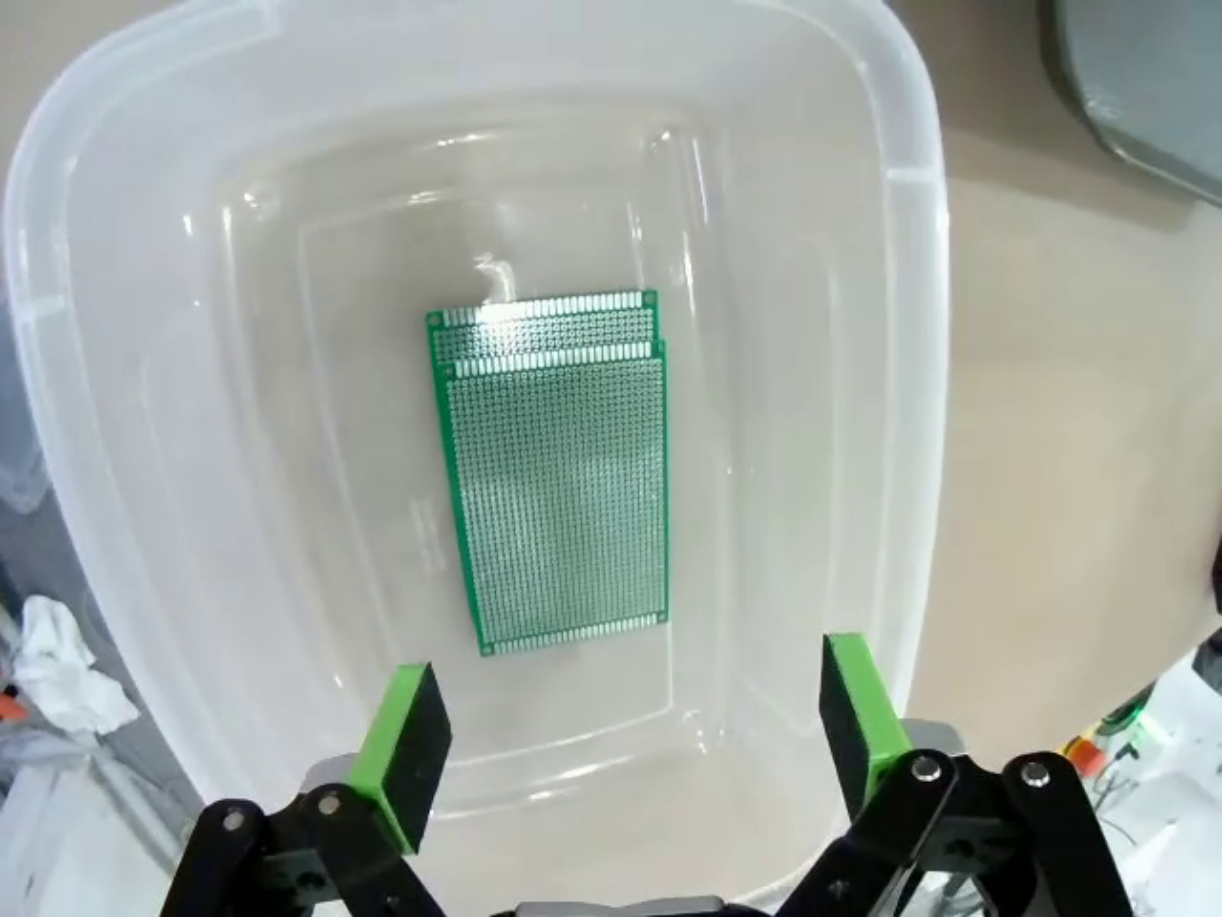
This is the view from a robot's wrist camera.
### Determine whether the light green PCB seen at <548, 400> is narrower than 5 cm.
No.

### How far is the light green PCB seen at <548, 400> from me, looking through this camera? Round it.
25 cm.

